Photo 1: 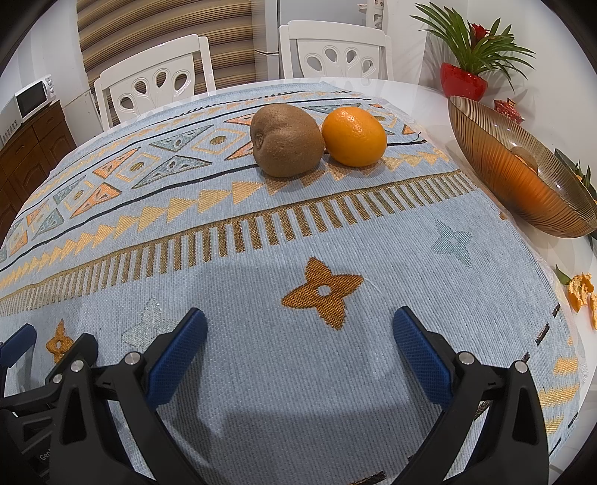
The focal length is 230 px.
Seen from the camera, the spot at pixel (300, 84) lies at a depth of 39 centimeters.
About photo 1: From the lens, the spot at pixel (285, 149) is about 15 centimeters away.
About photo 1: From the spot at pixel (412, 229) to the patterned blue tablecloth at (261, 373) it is 13 centimeters.
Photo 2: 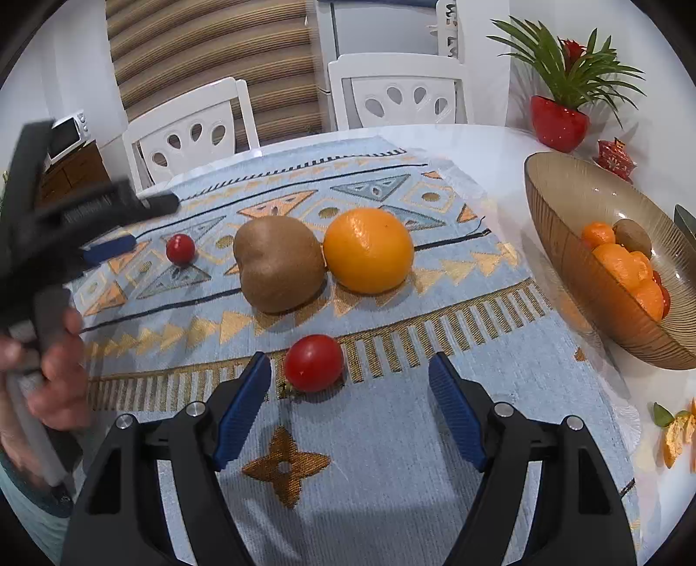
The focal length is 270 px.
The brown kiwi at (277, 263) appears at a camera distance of 14 centimeters.
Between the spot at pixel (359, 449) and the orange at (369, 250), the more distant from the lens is the orange at (369, 250).
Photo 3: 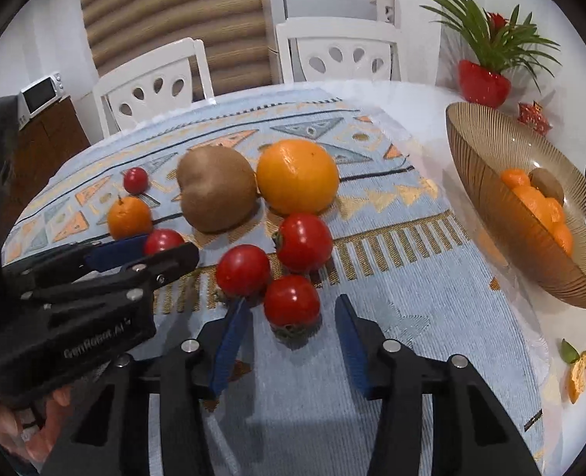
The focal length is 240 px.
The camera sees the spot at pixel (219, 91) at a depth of 143 centimeters.
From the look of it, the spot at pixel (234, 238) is 16 centimeters from the camera.
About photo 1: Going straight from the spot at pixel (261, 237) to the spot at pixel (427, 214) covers 12 centimeters.
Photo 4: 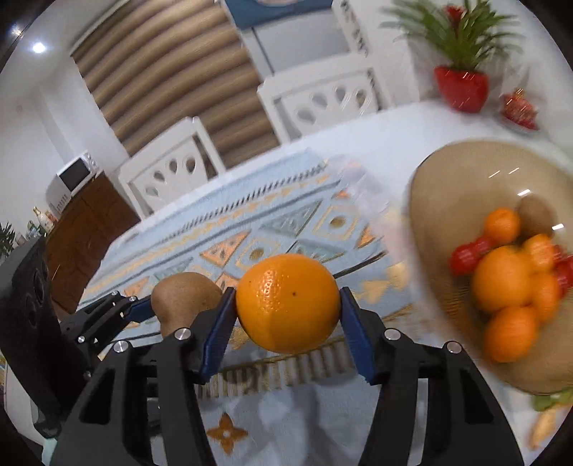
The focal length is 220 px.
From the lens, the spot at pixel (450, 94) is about 34 centimeters away.
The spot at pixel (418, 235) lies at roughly 15 centimeters from the camera.
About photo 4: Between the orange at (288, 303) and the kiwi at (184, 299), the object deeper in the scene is the kiwi.
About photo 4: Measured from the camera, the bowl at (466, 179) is 18 centimeters away.
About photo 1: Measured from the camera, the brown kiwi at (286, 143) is 15 centimeters away.
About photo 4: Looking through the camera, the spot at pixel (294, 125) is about 56 centimeters away.
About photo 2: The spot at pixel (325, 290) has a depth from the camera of 18 centimeters.
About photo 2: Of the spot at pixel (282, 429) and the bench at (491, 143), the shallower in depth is the spot at pixel (282, 429).
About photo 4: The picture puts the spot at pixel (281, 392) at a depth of 15 centimeters.
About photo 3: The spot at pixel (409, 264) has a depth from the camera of 13 centimeters.
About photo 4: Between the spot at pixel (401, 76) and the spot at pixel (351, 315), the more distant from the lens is the spot at pixel (401, 76).
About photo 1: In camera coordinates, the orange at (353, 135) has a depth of 16 centimeters.
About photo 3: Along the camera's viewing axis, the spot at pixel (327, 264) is 14 centimeters out.
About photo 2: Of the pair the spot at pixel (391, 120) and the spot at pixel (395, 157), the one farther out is the spot at pixel (391, 120).
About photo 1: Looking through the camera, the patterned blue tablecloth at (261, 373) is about 9 centimeters away.
